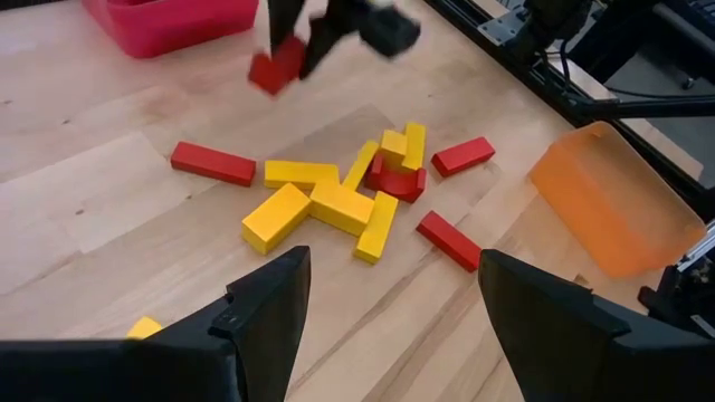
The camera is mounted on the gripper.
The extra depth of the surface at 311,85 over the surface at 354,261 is 4.1 in.
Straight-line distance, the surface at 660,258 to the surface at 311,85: 17.8 in.
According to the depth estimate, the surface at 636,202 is 17.4 in from the camera.
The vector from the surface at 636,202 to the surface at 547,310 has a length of 18.8 in.
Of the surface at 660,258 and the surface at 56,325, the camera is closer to the surface at 56,325.
